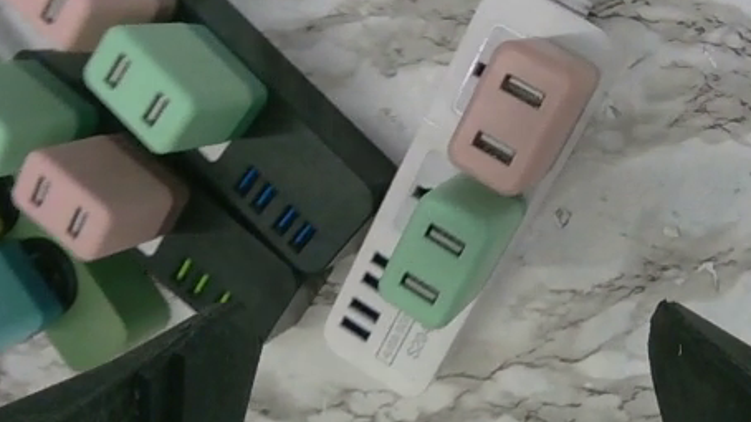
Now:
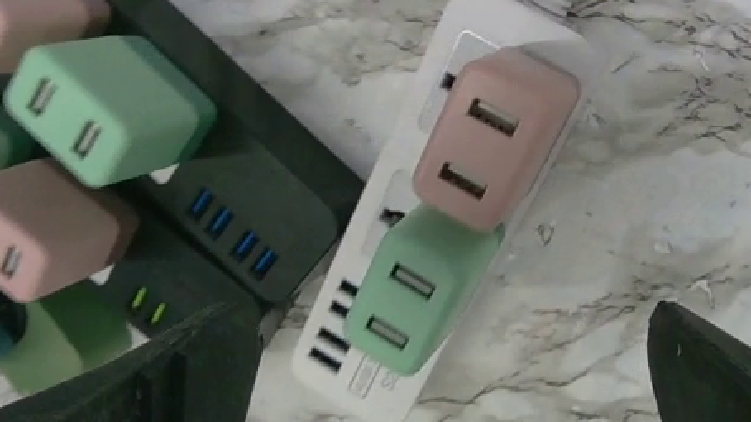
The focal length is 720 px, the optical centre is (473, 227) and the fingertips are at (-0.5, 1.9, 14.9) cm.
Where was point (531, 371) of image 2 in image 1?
[547, 348]
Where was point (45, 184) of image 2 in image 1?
[109, 155]
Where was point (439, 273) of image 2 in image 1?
[469, 232]
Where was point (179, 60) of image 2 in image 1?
[235, 48]
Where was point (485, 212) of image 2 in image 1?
[513, 178]
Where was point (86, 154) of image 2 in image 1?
[154, 123]
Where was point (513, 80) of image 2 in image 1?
[541, 61]
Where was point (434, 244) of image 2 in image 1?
[465, 204]
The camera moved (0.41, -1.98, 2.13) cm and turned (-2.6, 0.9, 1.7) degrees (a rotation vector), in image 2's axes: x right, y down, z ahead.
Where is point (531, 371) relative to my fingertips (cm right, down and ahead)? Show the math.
Match in image 1: (547, 348)
Lens distortion: small
With the camera's turn undone = (547, 348) rotated by (2.6, -0.9, -1.7) degrees = (538, 312)
Disparity in y = 312 - 371 = -59 px
Pixels from centre = 312 - 227 = 85 px
Depth = (focal length · move down - pixels from centre · move ahead) / disparity = (720 · (-1.98) - 85 · 2.13) / (-59) = (-1425.6 - 181.05) / (-59) = -1606.65 / (-59) = 27.2 cm
Right of the camera = (x - centre x) · depth / focal length = (531 - 473) · 27.2 / 720 = 2.2 cm
Down from the camera = (y - centre y) · depth / focal length = (371 - 227) · 27.2 / 720 = 5.4 cm
From the fingertips = (right, down, depth) - fingertips = (2.2, 5.4, 27.2) - (-0.5, 1.9, 14.9) = (2.7, 3.5, 12.3) cm
If I closed now, would that point be between the fingertips? no
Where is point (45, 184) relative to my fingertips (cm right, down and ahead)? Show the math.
Match in image 1: (109, 155)
Lens distortion: small
With the camera's turn undone = (109, 155) rotated by (2.6, -0.9, -1.7) degrees = (90, 132)
Disparity in y = 132 - 184 = -52 px
Pixels from centre = 132 - 227 = -95 px
Depth = (focal length · move down - pixels from centre · move ahead) / disparity = (720 · (-1.98) - (-95) · 2.13) / (-52) = (-1425.6 - (-202.35)) / (-52) = -1223.25 / (-52) = 23.5 cm
Right of the camera ≈ -14.2 cm
Down from the camera ≈ -1.4 cm
From the fingertips = (right, down, depth) - fingertips = (-14.2, -1.4, 23.5) - (-0.5, 1.9, 14.9) = (-13.7, -3.3, 8.6) cm
If I closed now, would that point be between the fingertips? no
